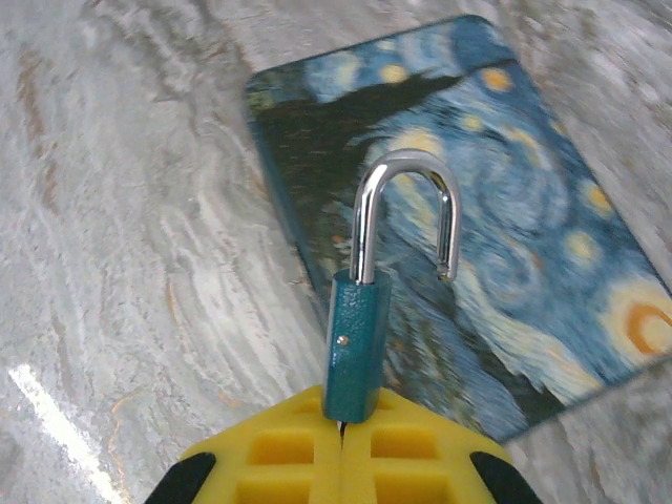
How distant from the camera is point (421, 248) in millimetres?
157

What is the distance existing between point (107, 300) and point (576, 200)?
230 millimetres

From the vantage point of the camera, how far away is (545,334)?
15.1 centimetres

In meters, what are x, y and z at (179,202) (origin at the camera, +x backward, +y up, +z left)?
(-0.234, 0.028, 0.091)

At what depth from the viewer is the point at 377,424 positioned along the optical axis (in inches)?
2.87

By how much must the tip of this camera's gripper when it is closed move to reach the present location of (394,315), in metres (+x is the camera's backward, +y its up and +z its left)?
(-0.055, 0.013, -0.019)

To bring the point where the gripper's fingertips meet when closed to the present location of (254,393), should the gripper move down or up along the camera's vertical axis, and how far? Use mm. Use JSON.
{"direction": "down", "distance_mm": 36}

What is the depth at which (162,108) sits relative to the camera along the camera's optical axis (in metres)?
0.25

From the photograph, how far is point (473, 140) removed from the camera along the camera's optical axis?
174 millimetres

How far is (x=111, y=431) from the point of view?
0.640 ft

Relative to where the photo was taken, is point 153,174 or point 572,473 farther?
point 153,174

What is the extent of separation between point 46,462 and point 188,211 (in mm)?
138

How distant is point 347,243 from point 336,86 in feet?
0.24

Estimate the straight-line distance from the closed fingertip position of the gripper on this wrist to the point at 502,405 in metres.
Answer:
0.08

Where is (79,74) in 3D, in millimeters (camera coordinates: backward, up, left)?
(-255, 112, 163)

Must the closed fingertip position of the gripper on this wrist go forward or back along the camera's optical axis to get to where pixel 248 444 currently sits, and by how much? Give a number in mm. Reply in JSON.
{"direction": "back", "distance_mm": 26}

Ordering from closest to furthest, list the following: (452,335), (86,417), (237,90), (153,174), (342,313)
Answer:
(342,313), (452,335), (86,417), (153,174), (237,90)

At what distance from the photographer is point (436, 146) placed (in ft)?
0.56

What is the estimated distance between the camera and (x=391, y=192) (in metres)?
0.16

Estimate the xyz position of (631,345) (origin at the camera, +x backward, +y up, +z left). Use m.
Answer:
(-0.152, -0.035, -0.110)

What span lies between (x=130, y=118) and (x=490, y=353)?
0.784 feet

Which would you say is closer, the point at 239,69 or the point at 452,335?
the point at 452,335

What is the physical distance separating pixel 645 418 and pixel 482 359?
0.468ft

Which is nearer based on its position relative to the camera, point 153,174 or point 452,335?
point 452,335

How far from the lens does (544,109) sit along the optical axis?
0.596 feet

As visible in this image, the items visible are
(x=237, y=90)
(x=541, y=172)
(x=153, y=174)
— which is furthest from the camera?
(x=237, y=90)

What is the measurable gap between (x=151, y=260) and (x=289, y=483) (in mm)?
191
